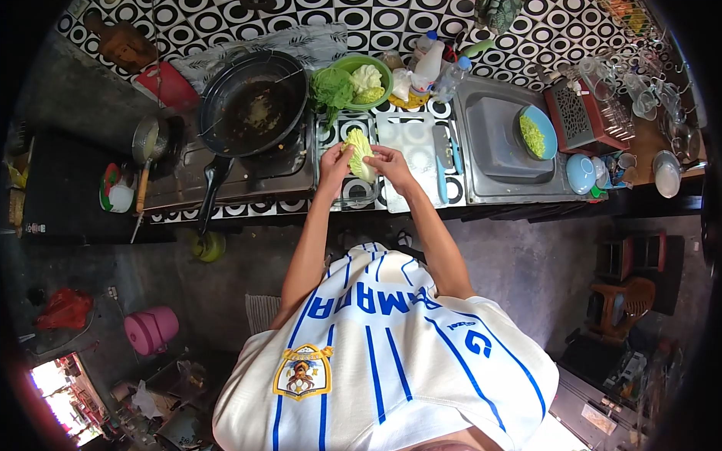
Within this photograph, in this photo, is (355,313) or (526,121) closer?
(355,313)

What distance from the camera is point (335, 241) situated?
5.045 ft

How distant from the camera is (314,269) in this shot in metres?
0.472

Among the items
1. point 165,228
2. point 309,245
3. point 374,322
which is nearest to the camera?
point 374,322

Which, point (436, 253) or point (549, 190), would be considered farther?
point (549, 190)

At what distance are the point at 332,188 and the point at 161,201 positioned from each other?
0.633m

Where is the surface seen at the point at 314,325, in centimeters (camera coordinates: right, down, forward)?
(-6.1, 13.3, 28.8)

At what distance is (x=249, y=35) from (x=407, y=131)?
590mm

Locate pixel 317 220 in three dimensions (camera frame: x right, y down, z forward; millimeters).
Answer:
(-91, -11, 487)

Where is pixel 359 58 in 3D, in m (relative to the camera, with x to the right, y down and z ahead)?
(-0.003, -0.520, 0.602)

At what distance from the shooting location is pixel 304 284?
0.441 m

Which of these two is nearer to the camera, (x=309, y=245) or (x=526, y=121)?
(x=309, y=245)

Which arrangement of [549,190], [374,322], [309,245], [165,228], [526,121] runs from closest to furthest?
[374,322] < [309,245] < [526,121] < [549,190] < [165,228]

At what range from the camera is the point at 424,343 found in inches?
9.17

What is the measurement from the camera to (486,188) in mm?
724

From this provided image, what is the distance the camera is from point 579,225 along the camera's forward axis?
1.634 metres

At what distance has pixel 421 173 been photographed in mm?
711

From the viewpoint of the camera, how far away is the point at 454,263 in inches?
18.15

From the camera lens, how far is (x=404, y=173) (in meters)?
0.525

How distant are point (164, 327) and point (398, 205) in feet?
7.054

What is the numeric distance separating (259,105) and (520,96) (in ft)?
3.322

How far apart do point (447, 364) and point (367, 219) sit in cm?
131.6

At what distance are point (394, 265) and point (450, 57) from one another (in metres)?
0.641
